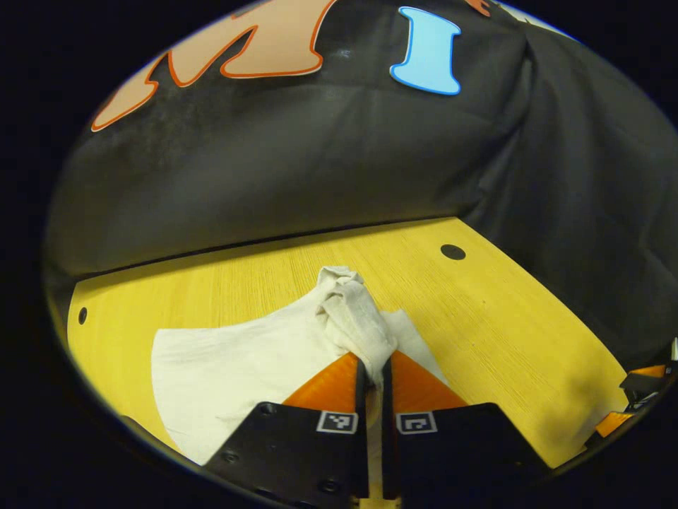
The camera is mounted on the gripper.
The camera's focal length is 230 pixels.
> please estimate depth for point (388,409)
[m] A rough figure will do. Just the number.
0.07
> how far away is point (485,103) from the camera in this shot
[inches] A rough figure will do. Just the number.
11
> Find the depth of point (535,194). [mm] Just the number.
417
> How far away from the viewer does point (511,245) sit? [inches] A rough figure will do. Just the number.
21
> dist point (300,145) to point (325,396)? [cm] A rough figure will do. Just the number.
31
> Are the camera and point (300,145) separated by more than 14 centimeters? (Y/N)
Y
